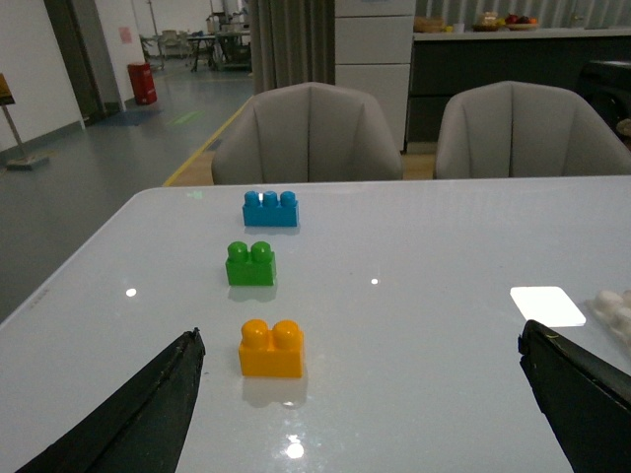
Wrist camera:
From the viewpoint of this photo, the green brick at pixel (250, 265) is 53.4 centimeters away.
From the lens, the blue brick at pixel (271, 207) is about 68.5 centimeters away.
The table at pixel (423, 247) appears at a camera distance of 63.8 centimeters.
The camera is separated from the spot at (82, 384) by 41.8 centimeters.
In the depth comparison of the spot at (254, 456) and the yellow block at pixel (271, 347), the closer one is the spot at (254, 456).
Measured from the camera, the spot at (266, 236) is 68.6 centimeters away.
